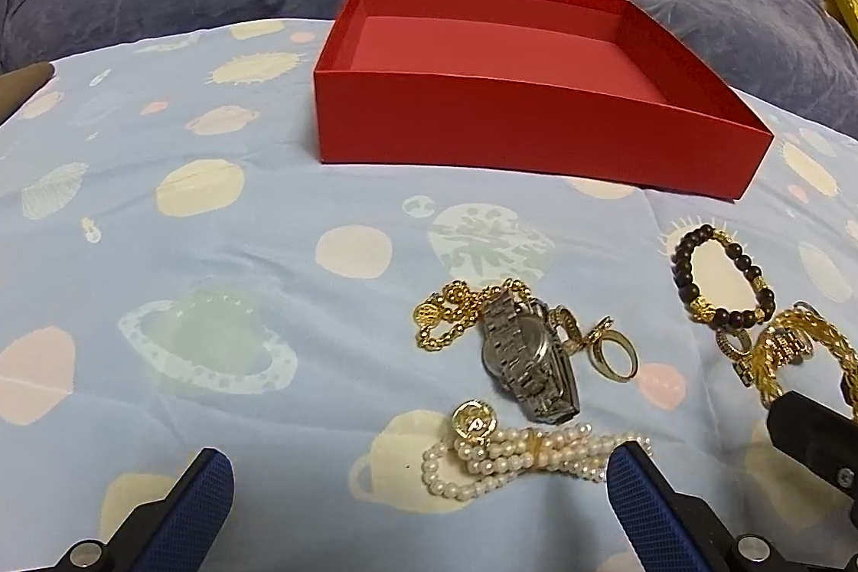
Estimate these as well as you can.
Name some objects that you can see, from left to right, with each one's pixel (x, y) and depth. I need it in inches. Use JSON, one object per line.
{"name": "pearl necklace", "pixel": [495, 455], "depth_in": 5.1}
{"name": "silver wristwatch", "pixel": [520, 351], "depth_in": 5.9}
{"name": "dark beaded bracelet", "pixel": [698, 308], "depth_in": 7.0}
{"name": "gold ring", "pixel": [735, 354], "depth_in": 6.7}

